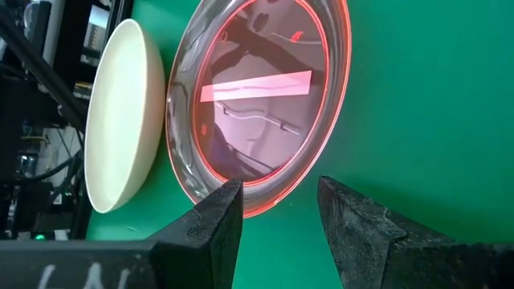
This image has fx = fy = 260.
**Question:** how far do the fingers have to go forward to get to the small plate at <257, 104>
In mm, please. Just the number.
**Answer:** 60

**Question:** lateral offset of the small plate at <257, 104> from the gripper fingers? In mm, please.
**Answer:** left: 11

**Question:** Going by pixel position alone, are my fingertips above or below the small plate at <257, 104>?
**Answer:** below

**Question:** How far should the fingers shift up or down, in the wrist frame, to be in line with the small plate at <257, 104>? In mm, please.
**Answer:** up: 26

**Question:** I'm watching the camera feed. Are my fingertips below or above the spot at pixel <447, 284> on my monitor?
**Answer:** above

